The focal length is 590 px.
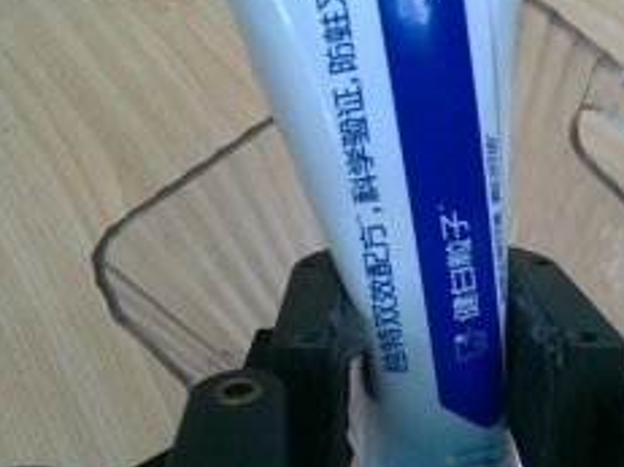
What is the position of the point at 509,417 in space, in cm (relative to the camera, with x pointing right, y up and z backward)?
(2.8, -2.6, -8.1)

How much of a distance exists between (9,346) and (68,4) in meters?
0.182

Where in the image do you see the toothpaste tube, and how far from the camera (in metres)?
(411,209), 0.076 metres

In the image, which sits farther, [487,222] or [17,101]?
[17,101]

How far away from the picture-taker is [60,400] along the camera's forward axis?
0.207m

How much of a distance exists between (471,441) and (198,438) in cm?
3.8

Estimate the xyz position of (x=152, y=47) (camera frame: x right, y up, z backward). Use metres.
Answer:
(-0.073, 0.087, -0.286)

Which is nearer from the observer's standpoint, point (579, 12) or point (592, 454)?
point (592, 454)

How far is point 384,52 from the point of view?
0.230 ft

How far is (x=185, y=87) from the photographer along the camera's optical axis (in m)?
0.270

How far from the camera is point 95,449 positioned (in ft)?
0.643

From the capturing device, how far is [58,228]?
24.4 cm

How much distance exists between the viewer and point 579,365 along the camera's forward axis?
6.8 centimetres

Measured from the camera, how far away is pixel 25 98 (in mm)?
284

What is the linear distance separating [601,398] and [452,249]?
26 mm

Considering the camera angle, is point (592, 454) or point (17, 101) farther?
point (17, 101)

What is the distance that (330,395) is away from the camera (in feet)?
0.245

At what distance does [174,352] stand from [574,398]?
6.36 inches
